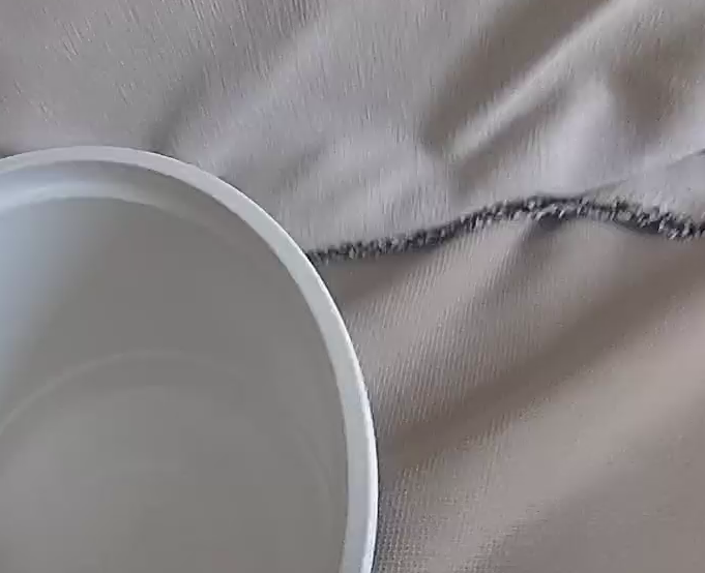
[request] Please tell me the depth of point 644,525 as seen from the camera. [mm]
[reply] ~238 mm
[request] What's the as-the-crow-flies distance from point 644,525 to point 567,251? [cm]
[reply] ~12.0 cm
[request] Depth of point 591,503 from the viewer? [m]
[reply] ~0.246 m
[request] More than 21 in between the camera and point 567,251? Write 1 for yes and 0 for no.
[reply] 0
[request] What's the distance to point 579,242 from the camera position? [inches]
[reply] ~12.4 in
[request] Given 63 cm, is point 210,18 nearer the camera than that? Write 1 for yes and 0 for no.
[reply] 1
